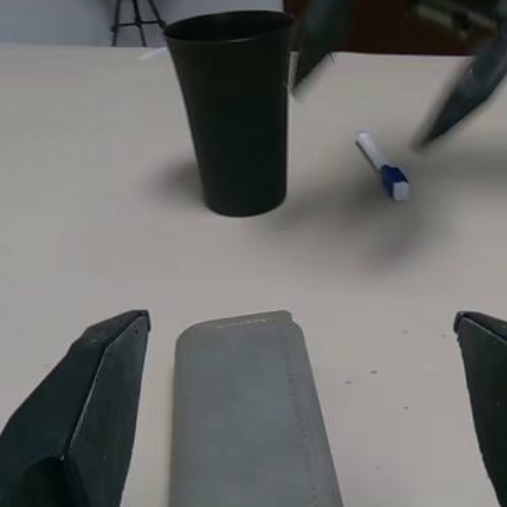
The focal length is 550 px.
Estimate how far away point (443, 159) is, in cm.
42.9
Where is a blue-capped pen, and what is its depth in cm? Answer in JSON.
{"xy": [395, 181], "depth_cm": 38.2}
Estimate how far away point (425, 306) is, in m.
0.29
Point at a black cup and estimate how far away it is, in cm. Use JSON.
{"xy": [231, 56], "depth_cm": 30.1}
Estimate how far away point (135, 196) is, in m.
0.41
